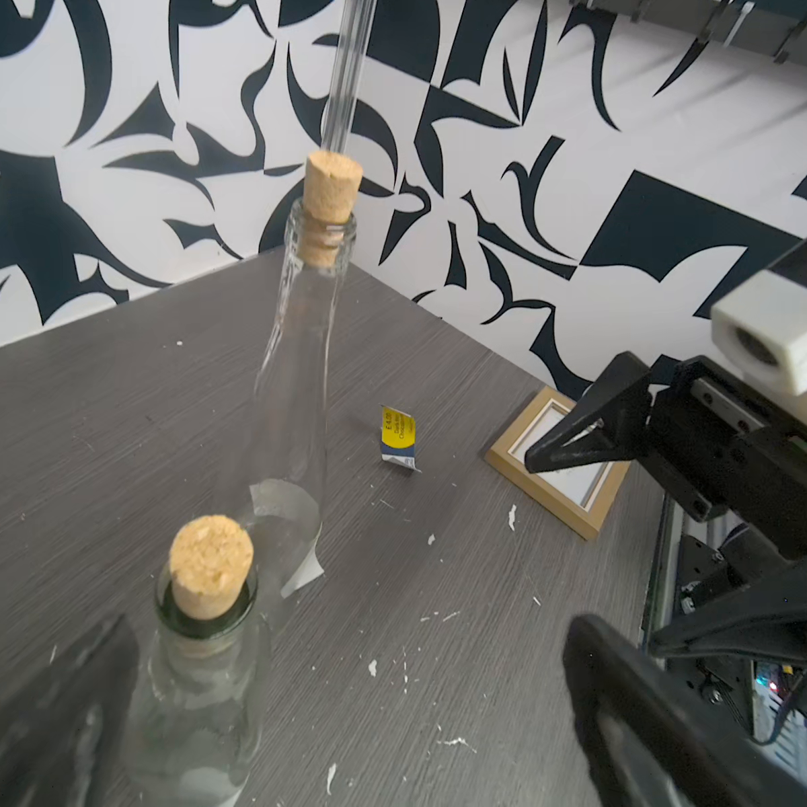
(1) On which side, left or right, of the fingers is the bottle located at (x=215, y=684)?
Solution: left
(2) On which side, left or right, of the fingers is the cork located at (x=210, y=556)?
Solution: left
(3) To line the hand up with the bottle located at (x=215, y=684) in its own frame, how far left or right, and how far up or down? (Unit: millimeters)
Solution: left by 41, down by 58
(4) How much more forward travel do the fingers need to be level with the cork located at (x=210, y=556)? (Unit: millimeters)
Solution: 28
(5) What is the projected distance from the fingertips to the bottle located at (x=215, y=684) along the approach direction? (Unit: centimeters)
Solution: 2.7
